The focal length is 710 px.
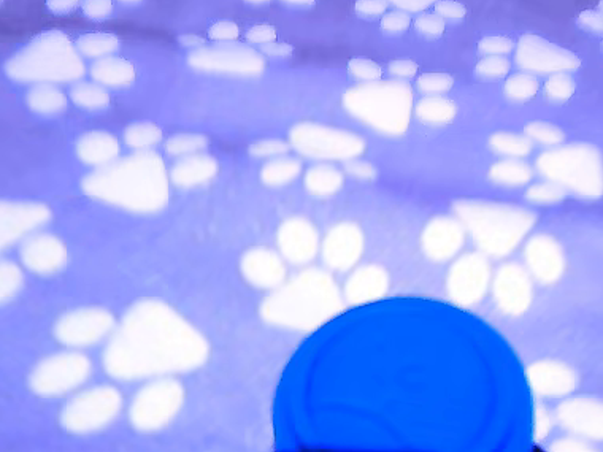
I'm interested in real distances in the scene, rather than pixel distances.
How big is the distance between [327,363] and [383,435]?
0.013 metres

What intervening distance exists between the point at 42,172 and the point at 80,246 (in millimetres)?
27

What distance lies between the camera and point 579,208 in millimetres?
175

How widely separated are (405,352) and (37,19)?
6.87 inches

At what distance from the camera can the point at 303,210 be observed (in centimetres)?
17.3

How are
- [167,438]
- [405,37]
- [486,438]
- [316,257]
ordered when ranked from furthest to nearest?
[405,37] → [316,257] → [167,438] → [486,438]

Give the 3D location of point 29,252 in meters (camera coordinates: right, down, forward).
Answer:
(-0.060, 0.006, 0.166)

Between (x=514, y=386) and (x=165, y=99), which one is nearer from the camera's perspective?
(x=514, y=386)

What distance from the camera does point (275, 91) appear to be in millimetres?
204

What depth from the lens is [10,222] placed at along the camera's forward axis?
0.565ft

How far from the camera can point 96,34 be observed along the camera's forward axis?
219 mm

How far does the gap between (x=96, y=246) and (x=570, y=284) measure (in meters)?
0.108

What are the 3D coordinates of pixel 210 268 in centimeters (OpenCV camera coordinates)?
(-2.0, 1.0, 16.3)

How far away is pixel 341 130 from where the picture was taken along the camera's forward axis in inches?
7.65

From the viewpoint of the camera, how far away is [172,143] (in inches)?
7.48

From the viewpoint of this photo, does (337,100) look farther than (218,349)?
Yes

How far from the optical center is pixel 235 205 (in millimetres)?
175
